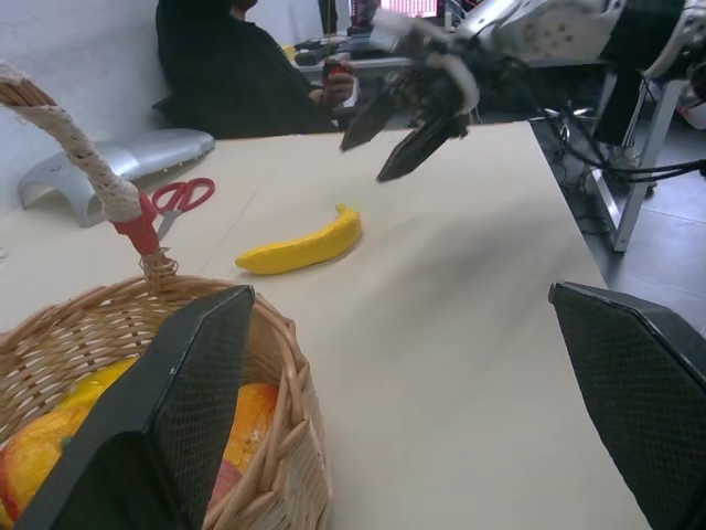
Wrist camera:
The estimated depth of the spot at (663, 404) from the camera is 0.07 metres.
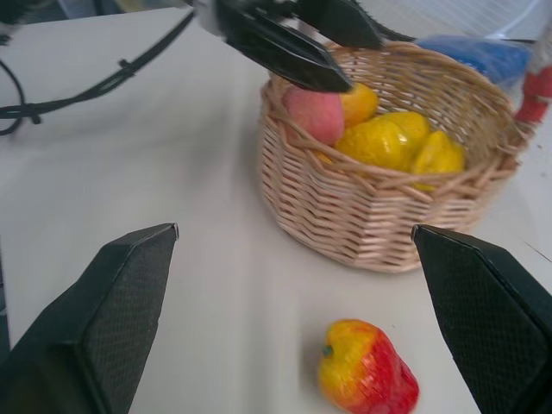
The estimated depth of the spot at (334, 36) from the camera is 0.21 metres.
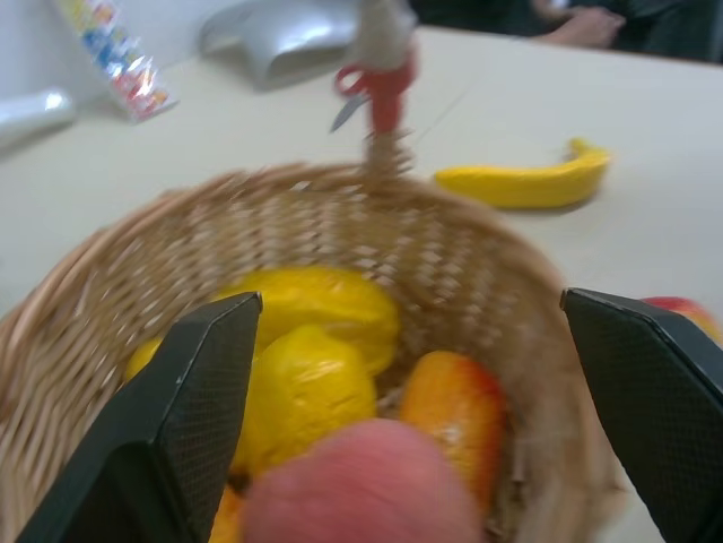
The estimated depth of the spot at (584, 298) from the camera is 0.10 metres.
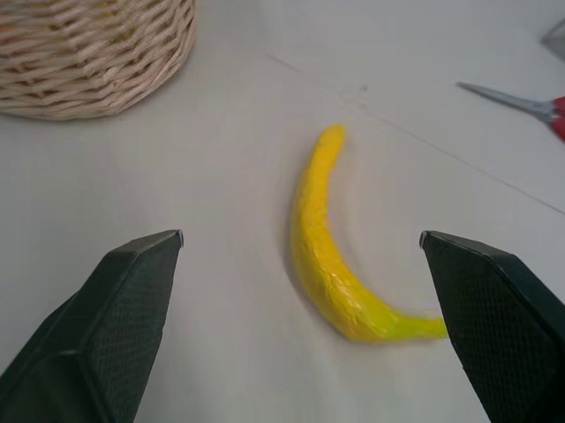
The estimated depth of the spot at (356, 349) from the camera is 0.18 metres.
